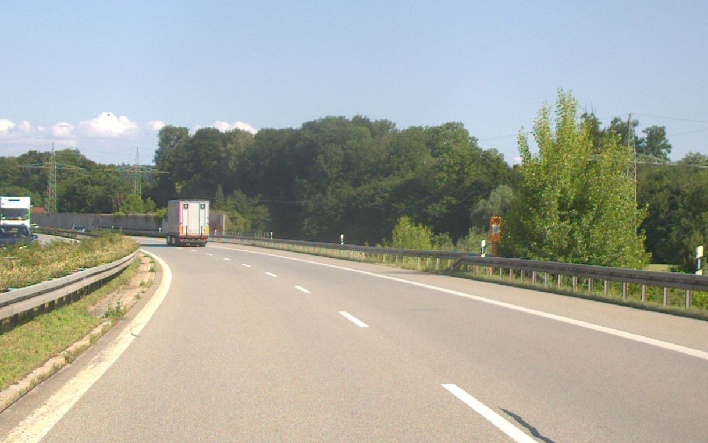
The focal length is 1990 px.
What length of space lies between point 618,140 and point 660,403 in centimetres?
5175

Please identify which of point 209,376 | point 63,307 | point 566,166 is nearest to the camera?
point 209,376

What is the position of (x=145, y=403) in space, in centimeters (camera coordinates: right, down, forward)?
(-182, 158, 1740)

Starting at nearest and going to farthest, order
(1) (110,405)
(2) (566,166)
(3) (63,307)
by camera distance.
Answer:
(1) (110,405)
(3) (63,307)
(2) (566,166)

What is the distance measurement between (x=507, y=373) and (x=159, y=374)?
12.1ft

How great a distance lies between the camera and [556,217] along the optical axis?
67042 mm

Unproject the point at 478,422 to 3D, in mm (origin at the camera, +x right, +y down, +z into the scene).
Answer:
(994, 1596, 15900)

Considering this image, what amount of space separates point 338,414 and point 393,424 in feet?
3.51

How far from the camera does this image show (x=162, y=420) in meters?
16.1

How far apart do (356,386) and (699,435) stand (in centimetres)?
498

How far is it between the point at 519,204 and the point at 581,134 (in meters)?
3.69

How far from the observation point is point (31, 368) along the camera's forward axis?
65.0ft

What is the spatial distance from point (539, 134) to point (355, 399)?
5180 cm

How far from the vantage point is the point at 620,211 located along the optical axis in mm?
67570

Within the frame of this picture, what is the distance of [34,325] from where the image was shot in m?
26.1

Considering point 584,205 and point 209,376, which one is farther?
point 584,205

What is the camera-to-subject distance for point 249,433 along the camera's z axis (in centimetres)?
1494

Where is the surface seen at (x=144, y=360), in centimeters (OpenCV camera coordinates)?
(-244, 161, 2318)

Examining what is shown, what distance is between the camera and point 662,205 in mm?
69160

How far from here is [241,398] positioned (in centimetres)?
1810

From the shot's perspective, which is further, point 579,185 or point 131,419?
point 579,185

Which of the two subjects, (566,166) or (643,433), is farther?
(566,166)

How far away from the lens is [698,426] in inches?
615
